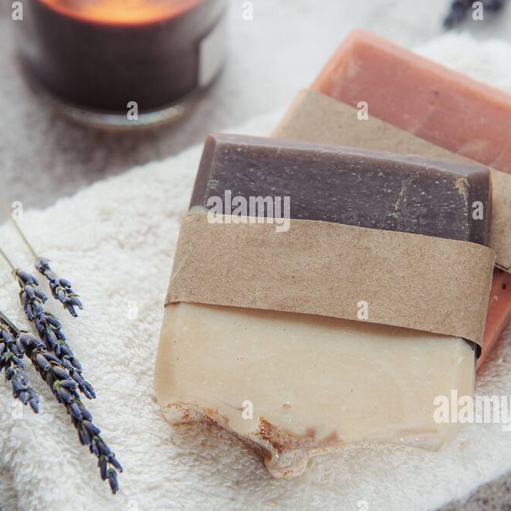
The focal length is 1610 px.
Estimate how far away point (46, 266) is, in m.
0.342
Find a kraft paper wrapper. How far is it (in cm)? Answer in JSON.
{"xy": [335, 274], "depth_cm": 32.2}
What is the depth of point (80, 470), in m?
0.322
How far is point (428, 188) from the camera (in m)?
0.329
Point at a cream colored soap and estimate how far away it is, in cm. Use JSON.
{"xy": [306, 380], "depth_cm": 31.4}
